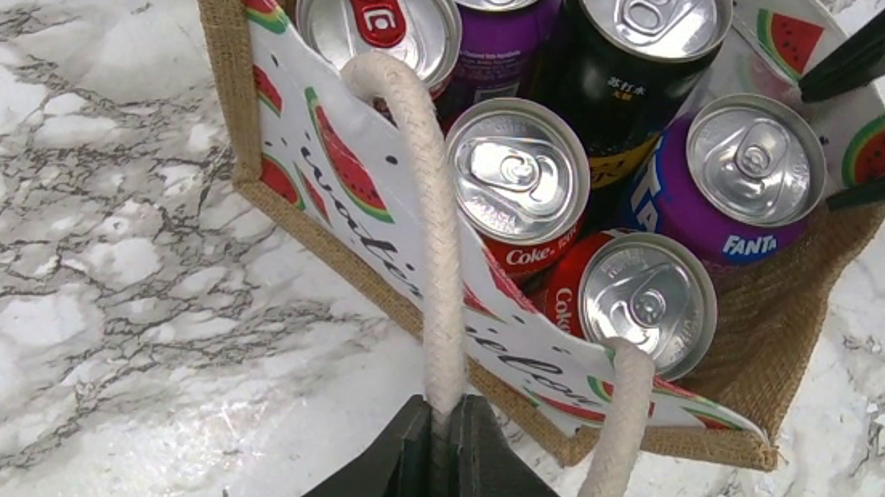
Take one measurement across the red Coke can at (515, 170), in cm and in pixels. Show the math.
Physical size ~ 5.9 cm
Edges: (470, 110), (570, 245)
Size in the image = sqrt((570 - 470)**2 + (245 - 110)**2) = 168 px
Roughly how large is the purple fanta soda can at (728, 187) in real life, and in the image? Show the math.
Physical size ~ 6.5 cm
Edges: (695, 254), (773, 101)
Size in the image = sqrt((773 - 695)**2 + (254 - 101)**2) = 172 px
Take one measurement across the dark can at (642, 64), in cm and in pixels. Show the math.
Physical size ~ 5.3 cm
Edges: (561, 8), (687, 96)
Size in the image = sqrt((687 - 561)**2 + (96 - 8)**2) = 154 px
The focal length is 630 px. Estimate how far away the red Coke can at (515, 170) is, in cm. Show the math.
Distance from the camera = focal length * physical size / size in the image = 630 * 5.9 / 168 = 22.1 cm
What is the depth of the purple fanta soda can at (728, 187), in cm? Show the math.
Distance from the camera = focal length * physical size / size in the image = 630 * 6.5 / 172 = 23.8 cm
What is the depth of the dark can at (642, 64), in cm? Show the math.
Distance from the camera = focal length * physical size / size in the image = 630 * 5.3 / 154 = 21.7 cm
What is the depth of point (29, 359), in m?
0.274
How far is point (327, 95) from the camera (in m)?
0.180
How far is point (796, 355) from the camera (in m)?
0.198
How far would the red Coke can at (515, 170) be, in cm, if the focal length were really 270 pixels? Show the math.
Distance from the camera = focal length * physical size / size in the image = 270 * 5.9 / 168 = 9.5 cm
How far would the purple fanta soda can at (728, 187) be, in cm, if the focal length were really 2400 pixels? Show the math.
Distance from the camera = focal length * physical size / size in the image = 2400 * 6.5 / 172 = 90.7 cm
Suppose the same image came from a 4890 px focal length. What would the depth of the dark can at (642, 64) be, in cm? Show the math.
Distance from the camera = focal length * physical size / size in the image = 4890 * 5.3 / 154 = 168.3 cm
